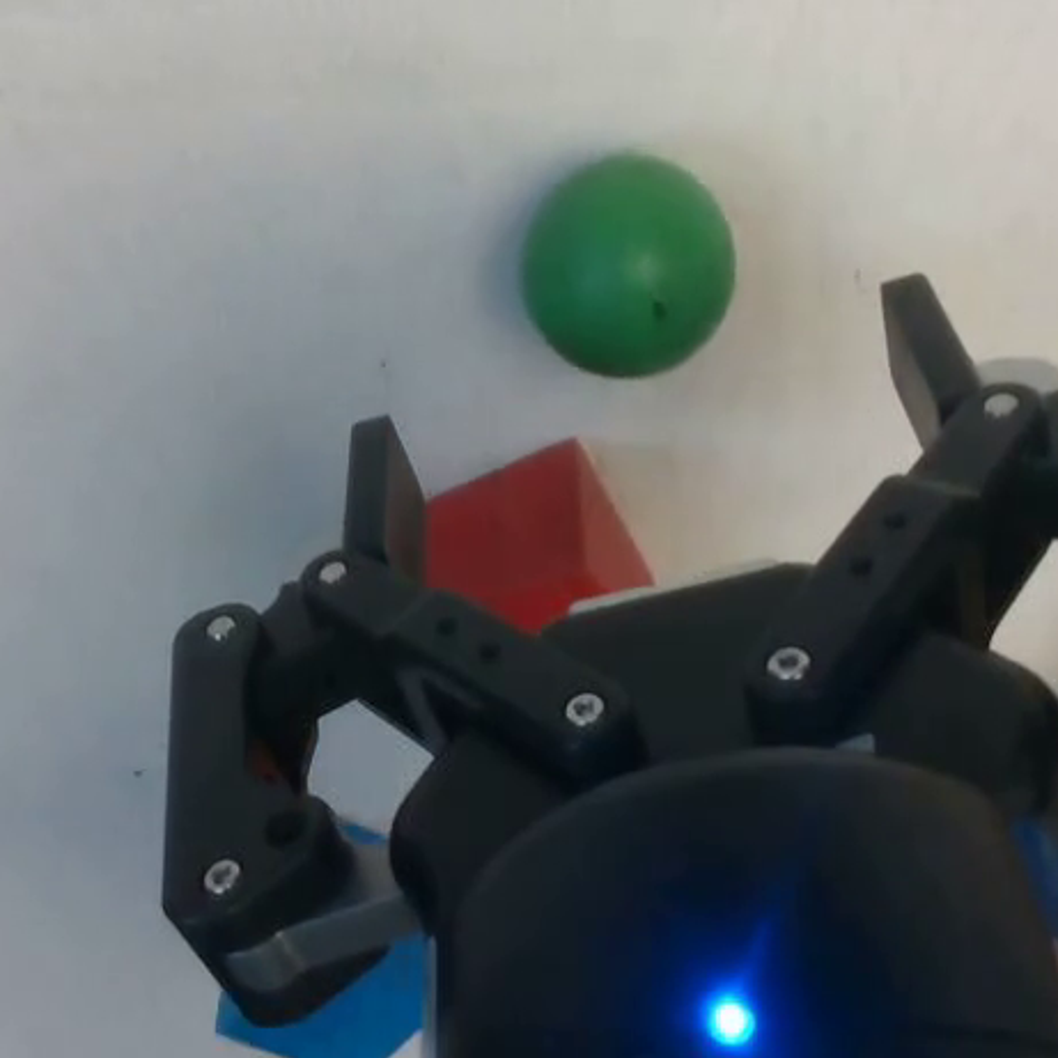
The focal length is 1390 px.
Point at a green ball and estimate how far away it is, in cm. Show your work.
Position in the image: (629, 251)
Edges: (550, 344), (706, 188)
Apparent size = √((706 - 550)² + (344 - 188)²) = 221 px
True size ≈ 4.2 cm
Distance = focal length × true size / apparent size = 1390 × 4.2 / 221 = 26.4 cm
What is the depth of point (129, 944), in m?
0.46
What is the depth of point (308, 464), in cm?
34.0
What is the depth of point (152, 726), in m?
0.40
